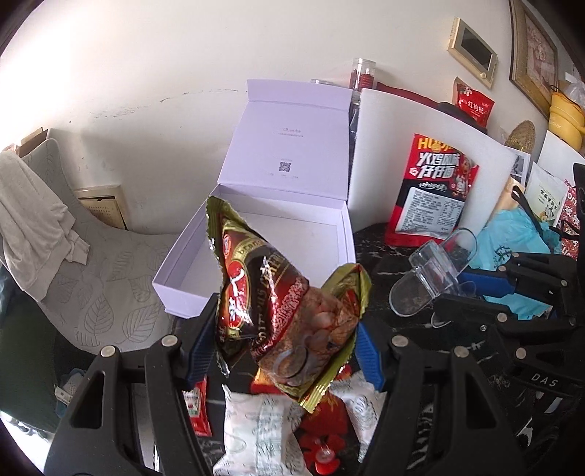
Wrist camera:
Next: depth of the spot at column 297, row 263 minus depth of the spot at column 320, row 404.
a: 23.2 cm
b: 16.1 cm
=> b: 16.1 cm
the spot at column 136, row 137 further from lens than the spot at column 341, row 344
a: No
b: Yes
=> b: Yes
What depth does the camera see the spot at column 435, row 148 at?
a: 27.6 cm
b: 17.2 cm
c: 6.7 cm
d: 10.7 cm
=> a: 27.6 cm
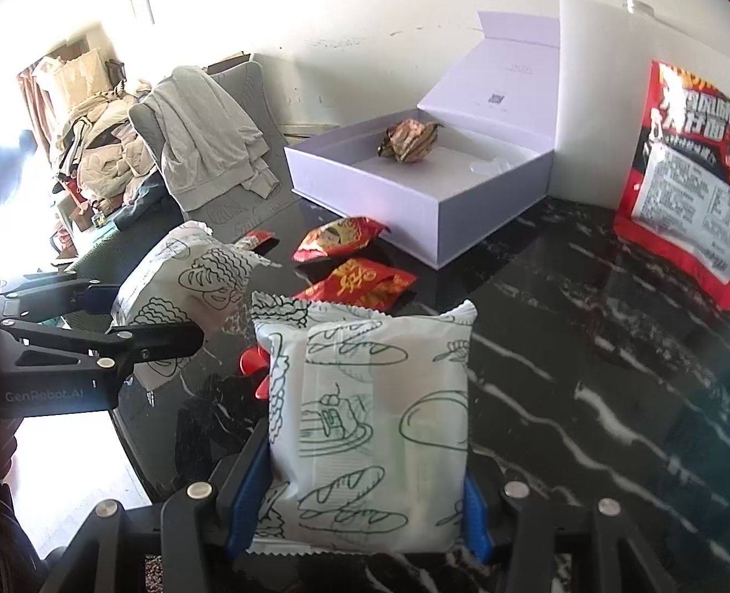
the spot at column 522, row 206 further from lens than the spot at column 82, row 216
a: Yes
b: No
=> b: No
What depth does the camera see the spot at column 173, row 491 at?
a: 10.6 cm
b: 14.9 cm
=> b: 14.9 cm
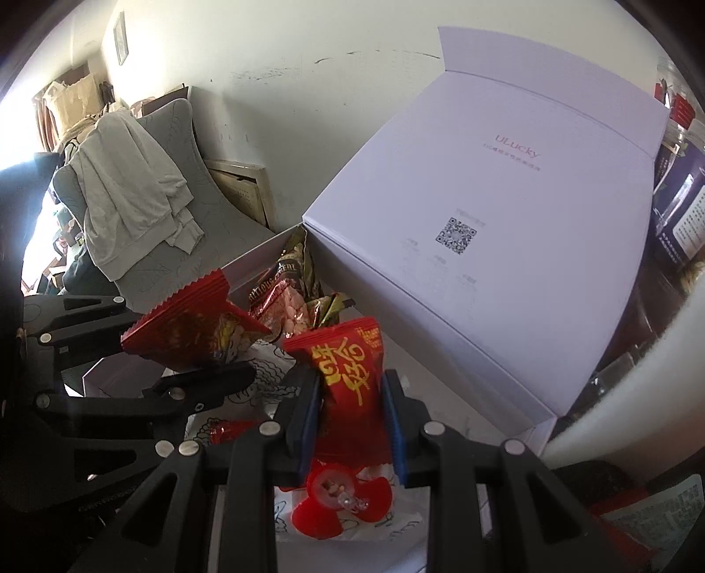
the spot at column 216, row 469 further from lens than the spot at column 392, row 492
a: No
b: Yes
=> a: No
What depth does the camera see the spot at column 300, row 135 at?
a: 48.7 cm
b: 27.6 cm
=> a: 48.7 cm
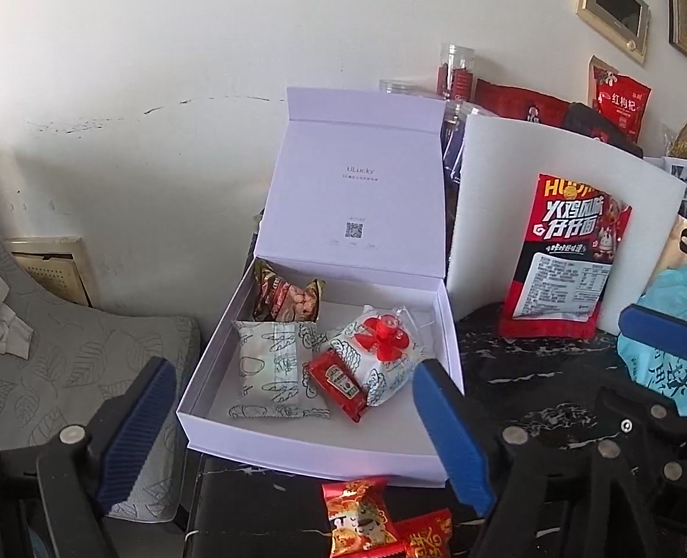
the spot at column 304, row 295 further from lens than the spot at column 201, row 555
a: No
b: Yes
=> b: Yes
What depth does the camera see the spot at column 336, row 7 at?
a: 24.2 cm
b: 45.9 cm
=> b: 45.9 cm
